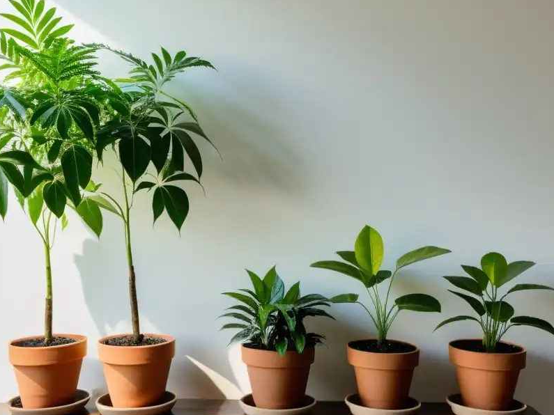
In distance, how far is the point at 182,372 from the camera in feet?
4.88

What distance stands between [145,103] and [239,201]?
13.8 inches

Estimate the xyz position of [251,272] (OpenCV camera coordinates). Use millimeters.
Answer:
(-59, 154, 1366)

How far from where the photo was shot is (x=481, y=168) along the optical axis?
1488mm

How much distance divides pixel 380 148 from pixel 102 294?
2.64 ft

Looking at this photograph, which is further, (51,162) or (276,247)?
(276,247)

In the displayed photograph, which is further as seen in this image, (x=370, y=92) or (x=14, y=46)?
(x=370, y=92)

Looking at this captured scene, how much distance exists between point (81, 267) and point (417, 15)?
108 cm

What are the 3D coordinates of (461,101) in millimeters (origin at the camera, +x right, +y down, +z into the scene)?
(472, -272, 1491)

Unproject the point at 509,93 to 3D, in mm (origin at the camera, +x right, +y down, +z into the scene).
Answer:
(593, -291, 1491)

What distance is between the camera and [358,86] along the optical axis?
1494mm

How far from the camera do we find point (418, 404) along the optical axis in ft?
4.34

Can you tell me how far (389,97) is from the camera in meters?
1.49

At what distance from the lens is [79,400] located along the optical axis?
1.33 m

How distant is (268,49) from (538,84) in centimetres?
70

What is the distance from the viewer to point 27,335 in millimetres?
1481

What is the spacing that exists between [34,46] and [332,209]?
0.81 metres

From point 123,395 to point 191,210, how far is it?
47 centimetres

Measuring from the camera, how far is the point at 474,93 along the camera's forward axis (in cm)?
149

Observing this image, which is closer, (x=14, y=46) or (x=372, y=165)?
(x=14, y=46)

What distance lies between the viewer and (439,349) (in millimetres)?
1480
